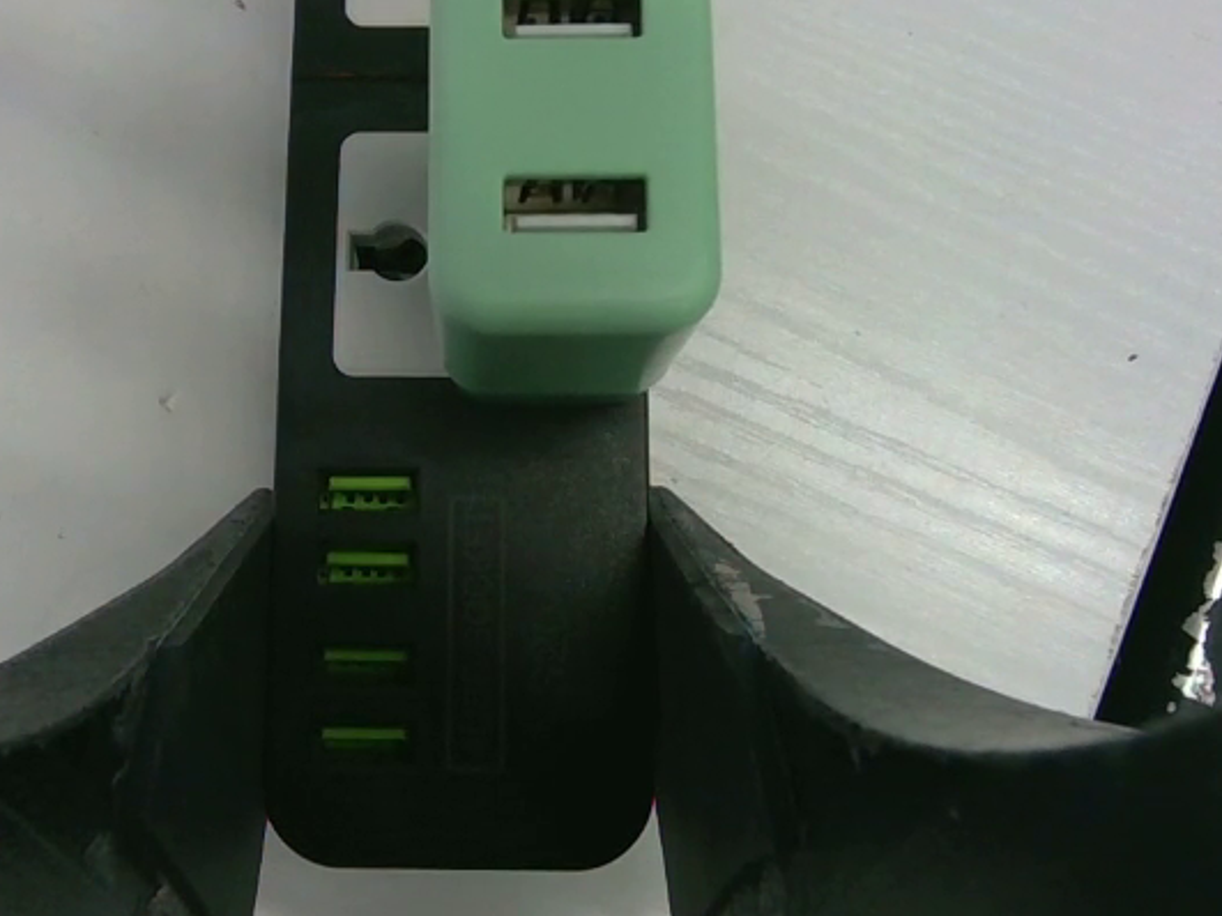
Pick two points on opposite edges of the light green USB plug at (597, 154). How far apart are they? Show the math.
Physical size ≈ 2.5 cm
Opposite edges: (429, 154), (716, 154)
Size in pixels = 716 - 429 = 287 px
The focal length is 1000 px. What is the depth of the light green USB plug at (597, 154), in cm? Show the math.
Distance = focal length · physical size / size in pixels = 1000 · 2.5 / 287 = 8.7 cm
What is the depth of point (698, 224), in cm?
8.5
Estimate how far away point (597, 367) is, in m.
0.099
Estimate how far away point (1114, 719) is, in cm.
15.2
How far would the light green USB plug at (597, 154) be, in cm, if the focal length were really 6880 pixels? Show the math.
Distance = focal length · physical size / size in pixels = 6880 · 2.5 / 287 = 59.9 cm
